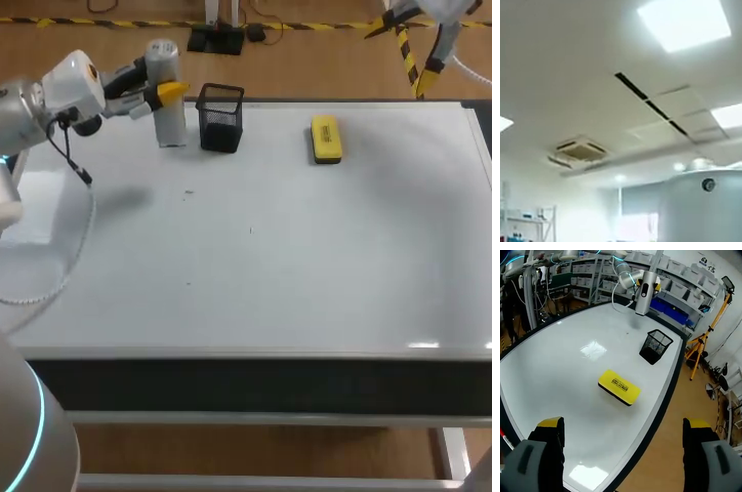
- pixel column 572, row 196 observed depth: 5.48 meters
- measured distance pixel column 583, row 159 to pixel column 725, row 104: 2.93 meters
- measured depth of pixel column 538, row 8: 1.91 meters
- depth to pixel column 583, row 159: 4.93 meters
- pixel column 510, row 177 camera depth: 4.65 meters
